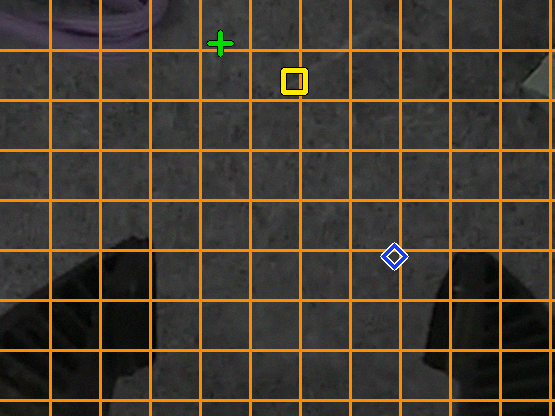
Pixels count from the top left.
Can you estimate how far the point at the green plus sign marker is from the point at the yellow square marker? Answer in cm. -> 2.3 cm
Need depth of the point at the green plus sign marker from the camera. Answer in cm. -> 23.1 cm
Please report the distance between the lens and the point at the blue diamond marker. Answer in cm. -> 24.7 cm
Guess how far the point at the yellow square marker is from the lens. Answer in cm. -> 23.4 cm
